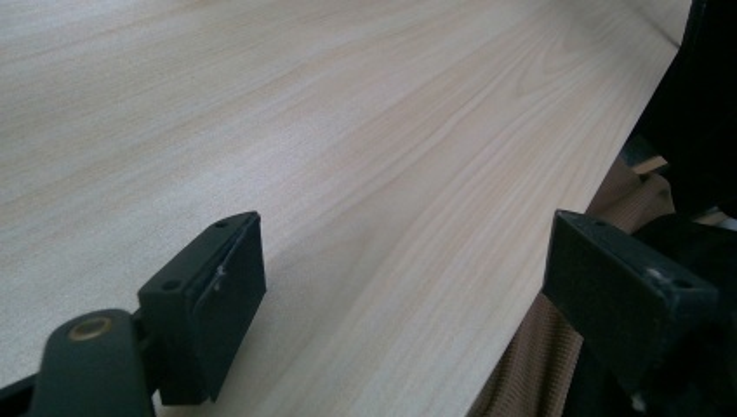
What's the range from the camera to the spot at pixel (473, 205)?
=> 17.7 centimeters.
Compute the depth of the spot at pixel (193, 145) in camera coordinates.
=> 13.6 centimeters.
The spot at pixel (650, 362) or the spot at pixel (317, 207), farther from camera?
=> The spot at pixel (317, 207).
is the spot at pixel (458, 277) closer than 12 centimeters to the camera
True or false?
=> False.
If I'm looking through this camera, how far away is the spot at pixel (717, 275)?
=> 27.2 centimeters.
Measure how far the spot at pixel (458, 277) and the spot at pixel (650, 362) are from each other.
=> 9.4 centimeters.
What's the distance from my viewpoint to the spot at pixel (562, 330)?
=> 22.5 centimeters.
